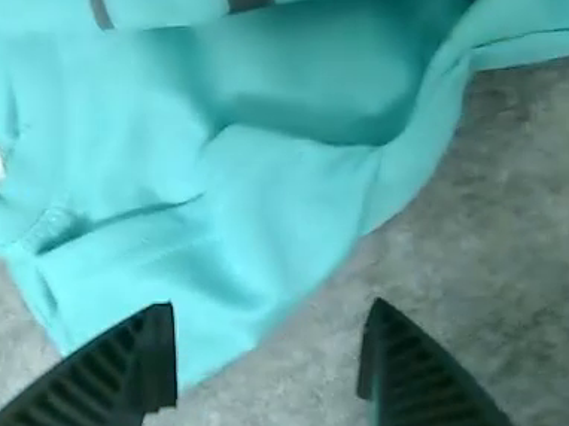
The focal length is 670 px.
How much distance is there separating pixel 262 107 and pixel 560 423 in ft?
0.473

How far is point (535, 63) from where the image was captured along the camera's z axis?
220 millimetres

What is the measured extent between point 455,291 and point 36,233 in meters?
0.147

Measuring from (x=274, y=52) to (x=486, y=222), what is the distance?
8.9 centimetres

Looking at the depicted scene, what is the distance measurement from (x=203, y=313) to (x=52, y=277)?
0.187 ft

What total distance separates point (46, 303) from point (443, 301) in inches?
5.50

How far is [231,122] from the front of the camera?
0.226 metres

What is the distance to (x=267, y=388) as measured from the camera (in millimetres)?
237

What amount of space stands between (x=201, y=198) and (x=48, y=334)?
0.257 feet

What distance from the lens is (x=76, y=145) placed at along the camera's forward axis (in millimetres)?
231

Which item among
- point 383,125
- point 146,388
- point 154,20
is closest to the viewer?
point 146,388

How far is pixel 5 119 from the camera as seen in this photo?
233 mm

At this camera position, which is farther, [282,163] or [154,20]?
[282,163]

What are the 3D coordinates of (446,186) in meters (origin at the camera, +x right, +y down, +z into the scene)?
(0.053, -0.009, 0.227)

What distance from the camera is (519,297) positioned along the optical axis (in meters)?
0.230

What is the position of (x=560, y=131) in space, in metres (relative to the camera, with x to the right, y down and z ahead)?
(0.086, -0.026, 0.222)

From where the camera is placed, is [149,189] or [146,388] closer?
[146,388]

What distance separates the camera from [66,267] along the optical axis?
234 mm

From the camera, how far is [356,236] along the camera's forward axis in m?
0.230

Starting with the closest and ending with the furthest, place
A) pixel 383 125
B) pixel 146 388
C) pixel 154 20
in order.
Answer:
pixel 146 388, pixel 154 20, pixel 383 125

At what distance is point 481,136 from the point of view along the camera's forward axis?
0.736ft

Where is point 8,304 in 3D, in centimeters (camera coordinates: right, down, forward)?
(-10.3, 3.4, 24.3)
